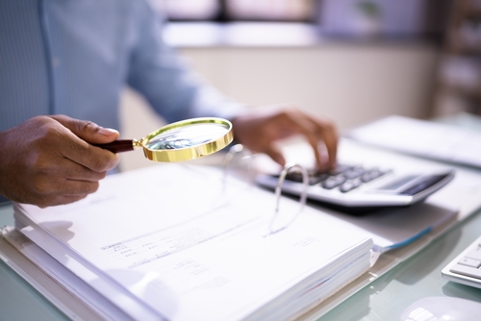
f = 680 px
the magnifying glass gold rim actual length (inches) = 3.2
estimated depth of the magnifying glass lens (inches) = 22.7
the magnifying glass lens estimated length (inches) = 2.9
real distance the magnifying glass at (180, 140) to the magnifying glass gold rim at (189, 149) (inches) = 0.9
